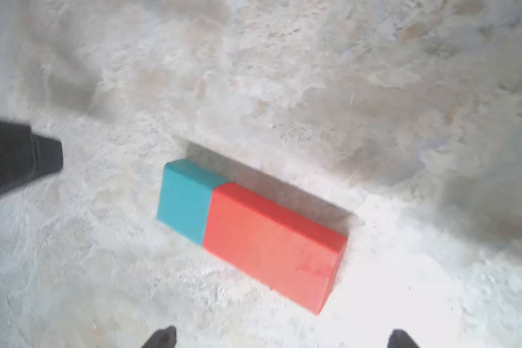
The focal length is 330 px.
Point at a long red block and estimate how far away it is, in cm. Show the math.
Pixel: (270, 241)
Edges: (209, 216), (334, 277)
Span in pixels = √((334 − 209)² + (277 − 216)²) = 139 px
Actual span ≈ 6.2 cm
Distance from the camera = focal length × actual span / span in pixels = 330 × 6.2 / 139 = 14.7 cm
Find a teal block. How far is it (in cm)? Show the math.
Pixel: (190, 183)
Edges: (173, 228), (199, 167)
Span in pixels = √((199 − 173)² + (228 − 167)²) = 66 px
Actual span ≈ 3.2 cm
Distance from the camera = focal length × actual span / span in pixels = 330 × 3.2 / 66 = 16.0 cm
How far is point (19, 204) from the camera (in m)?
0.268
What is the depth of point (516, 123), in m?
0.110
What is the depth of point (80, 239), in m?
0.237
